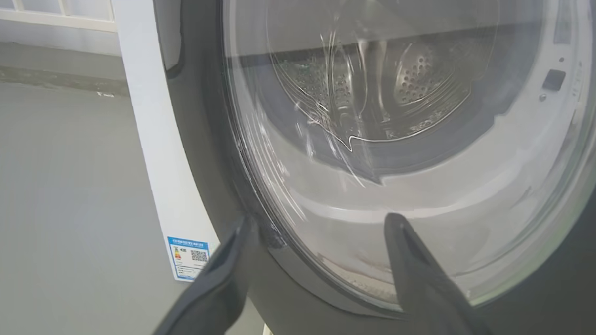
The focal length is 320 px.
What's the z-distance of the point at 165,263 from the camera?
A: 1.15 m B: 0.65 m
B
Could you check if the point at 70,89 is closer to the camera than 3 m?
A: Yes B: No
A
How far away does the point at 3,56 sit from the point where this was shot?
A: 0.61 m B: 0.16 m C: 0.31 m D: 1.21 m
D
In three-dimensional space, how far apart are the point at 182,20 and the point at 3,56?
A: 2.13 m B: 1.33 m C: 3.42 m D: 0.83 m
B
